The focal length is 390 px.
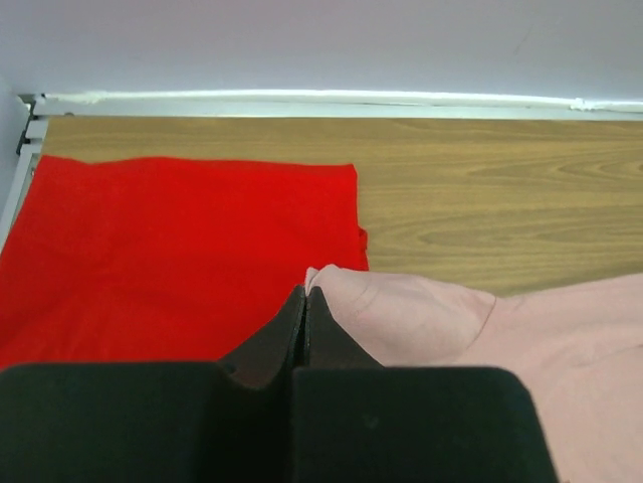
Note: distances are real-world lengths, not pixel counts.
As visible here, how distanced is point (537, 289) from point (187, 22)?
0.39 m

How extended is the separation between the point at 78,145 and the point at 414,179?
1.067 ft

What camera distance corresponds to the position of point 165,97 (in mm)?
414

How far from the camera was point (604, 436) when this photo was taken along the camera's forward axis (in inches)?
11.88

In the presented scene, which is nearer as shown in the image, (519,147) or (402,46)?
(402,46)

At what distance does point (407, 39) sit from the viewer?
36.9 cm

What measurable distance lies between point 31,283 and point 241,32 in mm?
272

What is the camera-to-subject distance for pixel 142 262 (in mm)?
309

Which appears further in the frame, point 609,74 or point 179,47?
point 609,74

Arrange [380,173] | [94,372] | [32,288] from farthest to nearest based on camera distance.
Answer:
1. [380,173]
2. [32,288]
3. [94,372]

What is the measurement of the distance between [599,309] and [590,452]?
0.11 metres

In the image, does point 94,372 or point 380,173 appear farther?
point 380,173

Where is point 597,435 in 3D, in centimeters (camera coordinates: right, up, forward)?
(21.2, -14.6, 30.1)

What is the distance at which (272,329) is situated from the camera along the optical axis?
100mm

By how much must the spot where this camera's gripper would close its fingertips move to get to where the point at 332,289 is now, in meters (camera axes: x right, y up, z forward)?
(0.012, -0.010, 0.113)

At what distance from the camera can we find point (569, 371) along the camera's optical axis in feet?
1.04

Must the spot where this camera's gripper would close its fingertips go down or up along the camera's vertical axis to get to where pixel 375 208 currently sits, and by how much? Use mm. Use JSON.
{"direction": "up", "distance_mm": 54}

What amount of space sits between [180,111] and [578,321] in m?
0.42

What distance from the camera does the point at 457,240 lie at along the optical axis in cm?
36.2

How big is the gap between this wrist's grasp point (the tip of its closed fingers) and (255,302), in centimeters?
16.1

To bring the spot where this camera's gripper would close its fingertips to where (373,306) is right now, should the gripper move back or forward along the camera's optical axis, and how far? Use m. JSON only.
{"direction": "forward", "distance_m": 0.117}

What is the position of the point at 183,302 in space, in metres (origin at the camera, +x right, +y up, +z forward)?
(-0.107, -0.042, 0.297)

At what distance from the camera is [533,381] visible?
1.013 ft

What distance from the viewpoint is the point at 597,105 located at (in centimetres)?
44.8

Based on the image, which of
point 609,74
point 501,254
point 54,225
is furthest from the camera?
point 609,74

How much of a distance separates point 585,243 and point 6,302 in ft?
1.60

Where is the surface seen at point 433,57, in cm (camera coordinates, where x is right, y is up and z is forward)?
(10.9, 18.8, 39.0)
